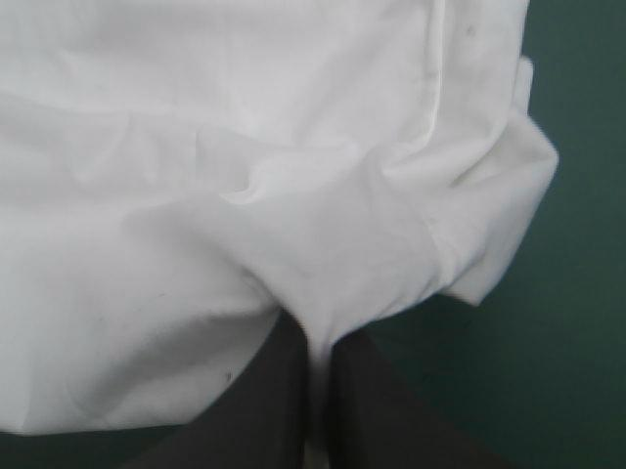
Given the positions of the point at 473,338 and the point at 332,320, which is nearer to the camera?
the point at 332,320

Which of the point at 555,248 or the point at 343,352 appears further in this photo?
the point at 555,248

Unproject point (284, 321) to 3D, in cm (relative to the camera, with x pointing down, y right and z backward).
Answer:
(2.4, -0.6, -10.6)

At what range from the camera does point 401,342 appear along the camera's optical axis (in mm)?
247

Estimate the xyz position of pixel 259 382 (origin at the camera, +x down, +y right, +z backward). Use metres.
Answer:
(0.029, -0.009, -0.082)

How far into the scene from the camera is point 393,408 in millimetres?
75

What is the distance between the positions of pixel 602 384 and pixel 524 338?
0.039m

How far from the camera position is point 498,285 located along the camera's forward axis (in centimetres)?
23.7

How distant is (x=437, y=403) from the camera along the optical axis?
24.4cm

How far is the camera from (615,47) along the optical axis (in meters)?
0.221

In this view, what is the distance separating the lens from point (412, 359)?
0.247 m

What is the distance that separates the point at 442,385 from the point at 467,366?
16 millimetres

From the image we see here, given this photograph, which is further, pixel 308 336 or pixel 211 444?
pixel 308 336

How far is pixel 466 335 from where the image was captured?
0.790 feet

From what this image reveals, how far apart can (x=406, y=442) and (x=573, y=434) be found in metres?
0.214

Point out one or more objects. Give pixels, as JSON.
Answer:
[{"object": "T-shirt", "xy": [245, 176]}]

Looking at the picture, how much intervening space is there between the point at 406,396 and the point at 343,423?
1.4 cm

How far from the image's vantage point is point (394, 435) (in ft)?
0.220
